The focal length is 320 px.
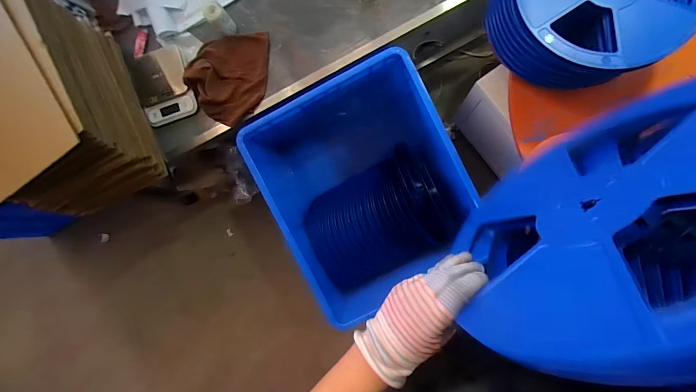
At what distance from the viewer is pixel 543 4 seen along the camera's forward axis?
23.08 inches

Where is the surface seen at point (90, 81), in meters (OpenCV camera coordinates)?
(-0.571, -0.253, 0.711)

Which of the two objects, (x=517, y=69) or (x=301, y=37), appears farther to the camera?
(x=301, y=37)

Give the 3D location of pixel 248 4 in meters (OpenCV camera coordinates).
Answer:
(-0.268, -0.515, 0.861)

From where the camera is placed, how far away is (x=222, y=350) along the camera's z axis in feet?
4.570

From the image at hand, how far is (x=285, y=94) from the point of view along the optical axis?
84.5 centimetres

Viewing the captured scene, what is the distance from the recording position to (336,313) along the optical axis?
860 mm

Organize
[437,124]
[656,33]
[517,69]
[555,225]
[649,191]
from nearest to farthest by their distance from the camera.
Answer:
[649,191] → [555,225] → [656,33] → [517,69] → [437,124]

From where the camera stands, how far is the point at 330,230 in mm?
975

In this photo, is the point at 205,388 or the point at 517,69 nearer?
the point at 517,69

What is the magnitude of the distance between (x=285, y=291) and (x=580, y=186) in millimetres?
1364

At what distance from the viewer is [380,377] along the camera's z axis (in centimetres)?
32.8

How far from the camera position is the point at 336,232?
0.973 metres

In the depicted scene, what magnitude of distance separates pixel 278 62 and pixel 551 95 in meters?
0.658

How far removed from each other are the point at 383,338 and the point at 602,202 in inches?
9.69

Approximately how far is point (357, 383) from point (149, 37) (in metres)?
1.026

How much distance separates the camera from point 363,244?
98.9cm

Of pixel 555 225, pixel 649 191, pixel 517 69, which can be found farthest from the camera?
pixel 517 69

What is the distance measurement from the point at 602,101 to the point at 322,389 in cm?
73.7

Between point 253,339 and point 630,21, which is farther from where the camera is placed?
point 253,339

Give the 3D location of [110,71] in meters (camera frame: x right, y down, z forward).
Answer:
(-0.595, -0.311, 0.803)

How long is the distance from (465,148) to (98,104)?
114.5cm

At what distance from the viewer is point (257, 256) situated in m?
1.404
